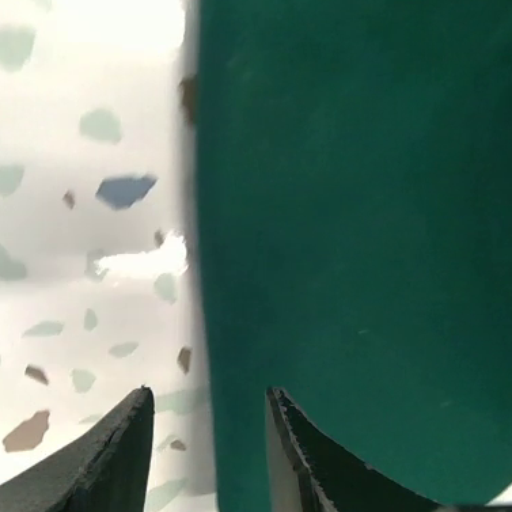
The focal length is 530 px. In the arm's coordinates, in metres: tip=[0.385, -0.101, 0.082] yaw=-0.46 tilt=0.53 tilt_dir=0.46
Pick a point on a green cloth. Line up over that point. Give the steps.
Green cloth: at (431, 154)
Where the gripper would land: (159, 304)
Gap right in the picture ≈ 0.104 m
Gap up in the picture ≈ 0.055 m
Picture right, in the arm's axes = (cos(yaw), sin(yaw)) = (cos(-0.46), sin(-0.46)) = (0.896, -0.444)
Picture up, in the arm's axes = (-sin(yaw), cos(yaw)) = (0.444, 0.896)
Move = gap right · picture right + gap up · picture up = 0.104 · (0.896, -0.444) + 0.055 · (0.444, 0.896) = (0.118, 0.003) m
Goal = tip + move = (0.385, -0.101) + (0.118, 0.003) = (0.503, -0.098) m
Distance to move = √(0.118² + 0.003²) = 0.118 m
Lined up before the move (within 0.02 m)? 0.118 ≥ 0.02, so no
